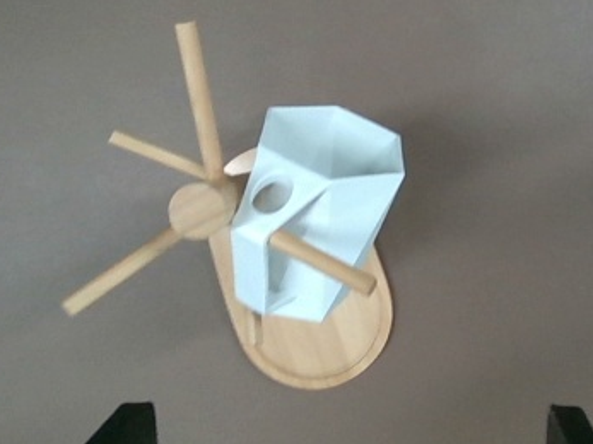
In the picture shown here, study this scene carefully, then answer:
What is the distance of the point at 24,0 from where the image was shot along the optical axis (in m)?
0.58

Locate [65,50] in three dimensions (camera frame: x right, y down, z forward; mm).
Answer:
(-193, -146, 587)

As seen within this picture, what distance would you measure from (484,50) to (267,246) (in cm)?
33.7

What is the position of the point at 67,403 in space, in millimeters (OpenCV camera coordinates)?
(-197, 159, 620)

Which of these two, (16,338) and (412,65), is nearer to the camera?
(412,65)

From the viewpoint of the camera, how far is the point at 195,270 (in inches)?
23.61

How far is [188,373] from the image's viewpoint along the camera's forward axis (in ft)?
2.00

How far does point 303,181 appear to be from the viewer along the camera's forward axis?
0.33 m

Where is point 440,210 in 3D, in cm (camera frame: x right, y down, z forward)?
(12.8, -1.0, 57.7)

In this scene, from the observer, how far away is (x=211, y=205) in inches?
11.71

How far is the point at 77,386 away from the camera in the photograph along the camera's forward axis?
2.027 ft

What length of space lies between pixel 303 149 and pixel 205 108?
0.177 ft

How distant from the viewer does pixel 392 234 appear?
58.3 centimetres

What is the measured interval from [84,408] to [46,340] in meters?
0.07

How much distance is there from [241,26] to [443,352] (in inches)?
13.30

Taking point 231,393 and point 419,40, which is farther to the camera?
point 231,393

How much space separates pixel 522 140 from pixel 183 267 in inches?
12.52

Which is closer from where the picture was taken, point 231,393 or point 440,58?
point 440,58

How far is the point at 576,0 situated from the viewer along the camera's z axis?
0.55 meters

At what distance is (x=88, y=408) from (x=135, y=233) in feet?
0.53

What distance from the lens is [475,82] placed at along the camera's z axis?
0.56 meters
